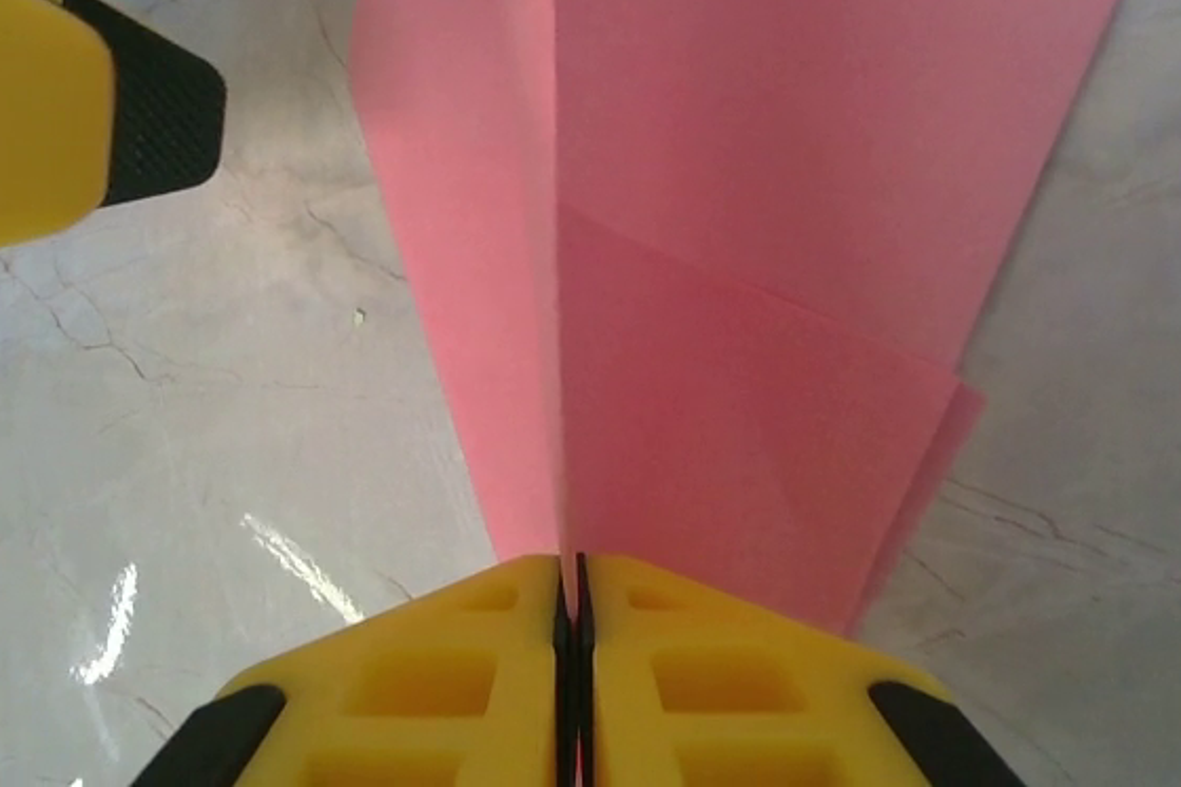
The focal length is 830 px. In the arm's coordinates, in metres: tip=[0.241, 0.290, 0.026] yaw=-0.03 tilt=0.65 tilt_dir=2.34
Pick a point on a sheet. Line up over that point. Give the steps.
Sheet: at (783, 91)
Spot straight below the gripper: (635, 551)
Gap right in the image ~ 0.020 m
Gap up in the image ~ 0.057 m
Image right, in the arm's axes = (cos(yaw), sin(yaw)) = (cos(-0.03), sin(-0.03)) = (1.000, -0.030)
Image up, in the arm's axes = (-sin(yaw), cos(yaw)) = (0.030, 1.000)
Move = gap right * image right + gap up * image up = 0.020 * (1.000, -0.030) + 0.057 * (0.030, 1.000) = (0.022, 0.056) m
Target = tip + move = (0.241, 0.290) + (0.022, 0.056) = (0.263, 0.346) m
Distance to move = sqrt(0.022**2 + 0.056**2) = 0.060 m
Lined up before the move (within 0.02 m)? 0.060 >= 0.02, so no
